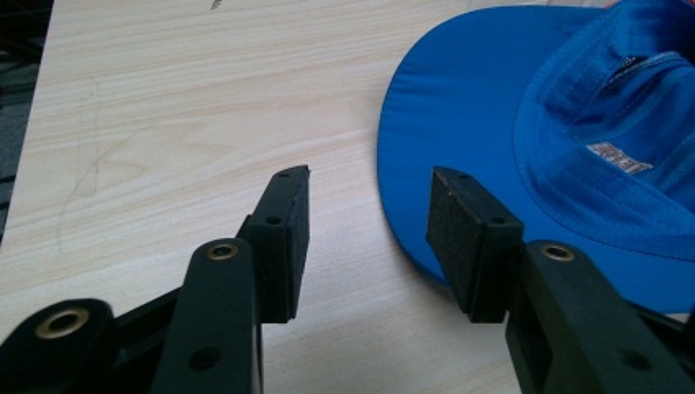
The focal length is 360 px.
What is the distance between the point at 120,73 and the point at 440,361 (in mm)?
237

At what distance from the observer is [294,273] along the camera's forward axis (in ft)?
0.269

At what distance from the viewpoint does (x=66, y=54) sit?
226mm

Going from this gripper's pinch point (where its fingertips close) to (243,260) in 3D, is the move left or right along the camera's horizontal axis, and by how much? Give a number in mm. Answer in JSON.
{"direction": "left", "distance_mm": 31}

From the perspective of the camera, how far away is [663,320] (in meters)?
0.064

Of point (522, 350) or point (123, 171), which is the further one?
point (123, 171)

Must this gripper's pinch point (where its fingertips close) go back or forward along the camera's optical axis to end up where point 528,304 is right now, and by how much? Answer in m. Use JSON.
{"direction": "back", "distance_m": 0.039}

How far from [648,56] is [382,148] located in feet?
0.466

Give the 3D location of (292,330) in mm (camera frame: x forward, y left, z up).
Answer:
(135, 21, -50)

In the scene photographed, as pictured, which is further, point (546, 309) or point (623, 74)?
point (623, 74)

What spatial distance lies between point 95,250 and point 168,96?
0.098m

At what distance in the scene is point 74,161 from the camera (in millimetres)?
177

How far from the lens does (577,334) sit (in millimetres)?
53

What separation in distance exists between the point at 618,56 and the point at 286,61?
0.585 feet

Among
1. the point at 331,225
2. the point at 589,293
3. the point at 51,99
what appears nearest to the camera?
the point at 589,293

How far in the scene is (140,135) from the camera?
0.188 meters

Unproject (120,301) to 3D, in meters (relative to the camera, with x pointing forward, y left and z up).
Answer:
(0.139, 0.090, -0.041)

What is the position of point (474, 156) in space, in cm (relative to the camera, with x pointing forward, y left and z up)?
(17.3, -6.2, 2.0)

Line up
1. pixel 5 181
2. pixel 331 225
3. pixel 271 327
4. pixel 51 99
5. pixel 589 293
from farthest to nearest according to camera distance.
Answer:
1. pixel 5 181
2. pixel 51 99
3. pixel 331 225
4. pixel 271 327
5. pixel 589 293

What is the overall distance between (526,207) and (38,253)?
0.212 metres

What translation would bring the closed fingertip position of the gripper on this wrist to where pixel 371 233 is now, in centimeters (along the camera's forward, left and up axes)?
(4.7, -0.1, -1.4)

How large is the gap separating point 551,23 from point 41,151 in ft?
0.879

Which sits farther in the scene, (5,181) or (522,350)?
(5,181)

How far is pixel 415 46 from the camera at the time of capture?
18.0cm

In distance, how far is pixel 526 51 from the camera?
7.09 inches

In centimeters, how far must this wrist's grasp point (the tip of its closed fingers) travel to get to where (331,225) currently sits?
5.3

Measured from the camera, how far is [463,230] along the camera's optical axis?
0.086 metres
